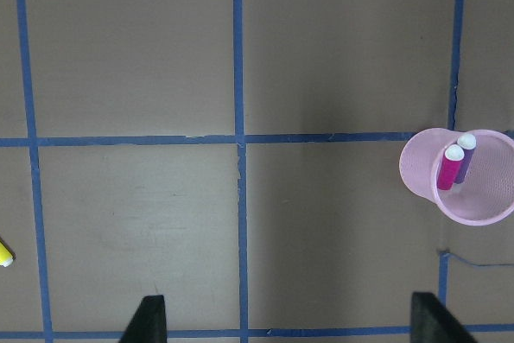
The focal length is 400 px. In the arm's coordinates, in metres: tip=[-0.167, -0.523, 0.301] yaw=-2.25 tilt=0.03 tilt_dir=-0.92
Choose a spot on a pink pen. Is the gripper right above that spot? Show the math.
Pink pen: pixel (453, 156)
Going straight down, the gripper lands at: (265, 184)
Gap right in the image ≈ 0.165 m
Gap up in the image ≈ 0.037 m
Image right, in the arm's axes = (cos(yaw), sin(yaw)) = (cos(-2.25), sin(-2.25)) = (-0.628, -0.778)
Image up, in the arm's axes = (-sin(yaw), cos(yaw)) = (0.778, -0.628)
Move = gap right × image right + gap up × image up = 0.165 × (-0.628, -0.778) + 0.037 × (0.778, -0.628) = (-0.075, -0.152) m
New position = tip + move = (-0.167, -0.523) + (-0.075, -0.152) = (-0.242, -0.675) m
Distance to move = √((-0.075)² + (-0.152)²) = 0.169 m
Lined up (within 0.02 m)? 0.169 ≥ 0.02, so no
